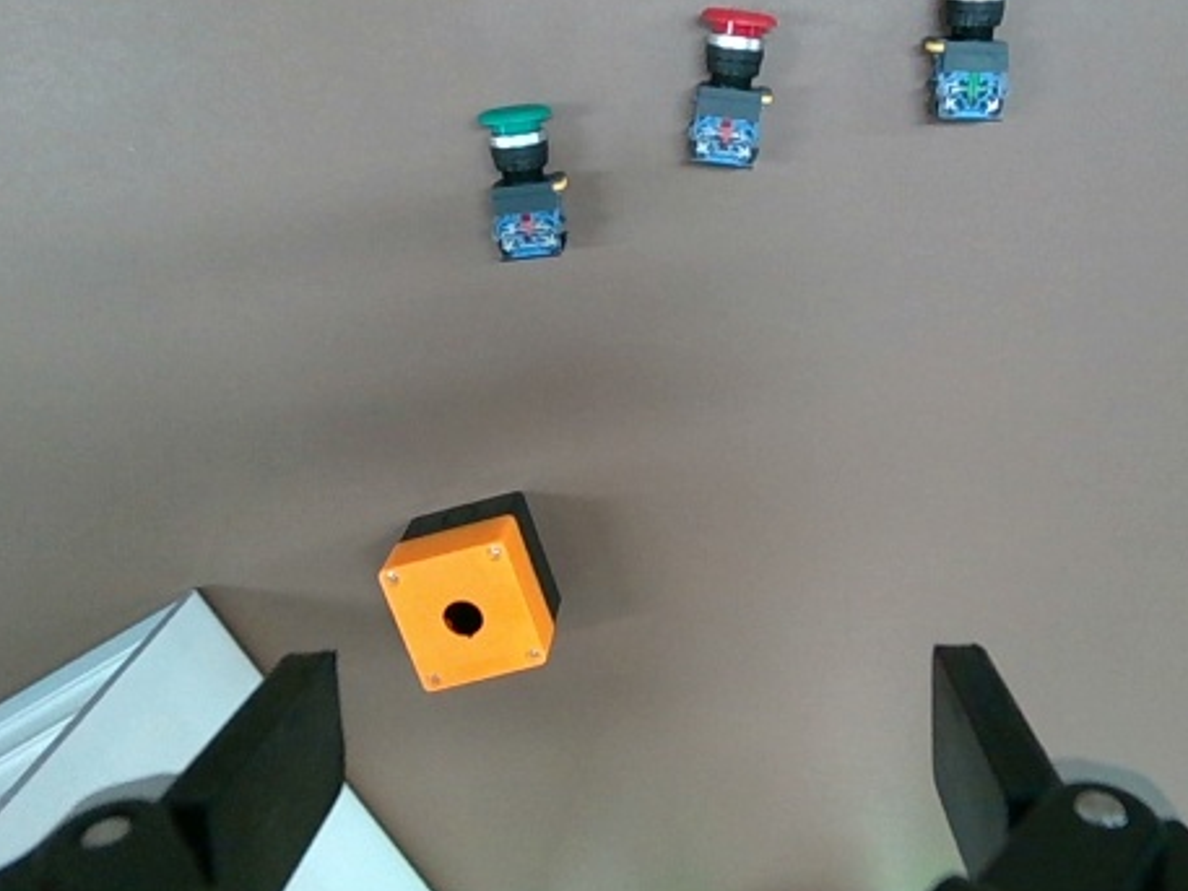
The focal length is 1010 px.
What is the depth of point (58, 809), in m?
0.454
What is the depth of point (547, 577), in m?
0.592
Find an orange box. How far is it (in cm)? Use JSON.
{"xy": [471, 593], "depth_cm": 53.8}
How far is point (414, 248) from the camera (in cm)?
55.3
